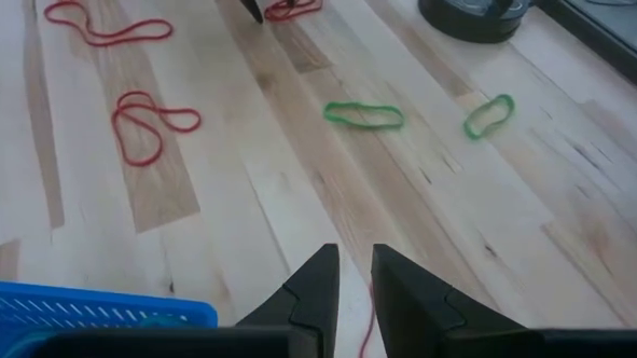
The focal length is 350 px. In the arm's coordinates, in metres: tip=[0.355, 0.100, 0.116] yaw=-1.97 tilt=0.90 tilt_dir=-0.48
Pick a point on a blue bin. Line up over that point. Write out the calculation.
Blue bin: at (21, 308)
Where the gripper would land: (318, 332)
Offset right in the image ≈ -0.162 m
Offset up in the image ≈ 0.002 m
Image right, in the arm's axes = (cos(yaw), sin(yaw)) = (cos(-1.97), sin(-1.97)) = (-0.389, -0.921)
Image up, in the arm's axes = (-sin(yaw), cos(yaw)) = (0.921, -0.389)
Move = offset right × image right + offset up × image up = -0.162 × (-0.389, -0.921) + 0.002 × (0.921, -0.389) = (0.065, 0.148) m
New position = tip + move = (0.355, 0.100) + (0.065, 0.148) = (0.420, 0.248) m
Length of the move = √(0.065² + 0.148²) = 0.162 m
Lined up before moving (within 0.02 m)? 0.162 ≥ 0.02, so no
